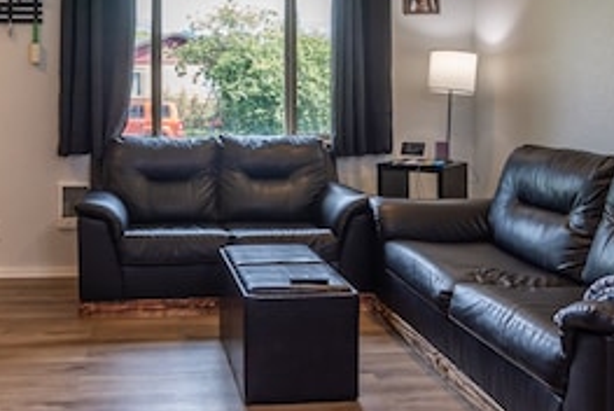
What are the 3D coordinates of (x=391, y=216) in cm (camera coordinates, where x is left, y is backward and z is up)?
(-44, -415, -4)

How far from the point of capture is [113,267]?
408 centimetres

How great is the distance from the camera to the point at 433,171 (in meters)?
4.95

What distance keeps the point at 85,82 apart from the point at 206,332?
1804 millimetres

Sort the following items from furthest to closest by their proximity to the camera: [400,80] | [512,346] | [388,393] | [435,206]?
[400,80] > [435,206] > [388,393] > [512,346]

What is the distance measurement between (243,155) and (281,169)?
249mm

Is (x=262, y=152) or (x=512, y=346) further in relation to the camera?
(x=262, y=152)

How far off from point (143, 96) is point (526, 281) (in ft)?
9.07

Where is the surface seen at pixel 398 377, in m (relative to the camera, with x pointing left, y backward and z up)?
(-0.37, -3.42, -0.71)

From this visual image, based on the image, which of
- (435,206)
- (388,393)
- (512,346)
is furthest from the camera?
(435,206)

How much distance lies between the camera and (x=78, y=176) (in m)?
4.84

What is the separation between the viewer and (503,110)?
4953 mm

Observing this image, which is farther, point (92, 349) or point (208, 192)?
point (208, 192)

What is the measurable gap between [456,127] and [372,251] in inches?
57.2

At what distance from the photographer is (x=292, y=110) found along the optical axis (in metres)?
5.21

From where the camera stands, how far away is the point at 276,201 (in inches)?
184

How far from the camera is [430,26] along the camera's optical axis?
5.22 meters

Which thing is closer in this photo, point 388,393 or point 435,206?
point 388,393

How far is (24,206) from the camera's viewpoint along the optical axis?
481cm

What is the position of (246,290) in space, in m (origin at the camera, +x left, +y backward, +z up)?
(0.25, -3.08, -0.33)

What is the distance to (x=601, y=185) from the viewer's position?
346 cm

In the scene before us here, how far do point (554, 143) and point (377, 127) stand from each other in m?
1.18

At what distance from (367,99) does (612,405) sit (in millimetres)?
3079
